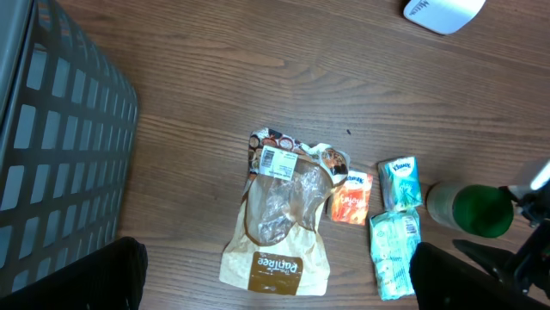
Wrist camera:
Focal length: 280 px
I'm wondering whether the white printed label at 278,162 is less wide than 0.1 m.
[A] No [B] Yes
[B]
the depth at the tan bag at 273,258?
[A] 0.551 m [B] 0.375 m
[B]
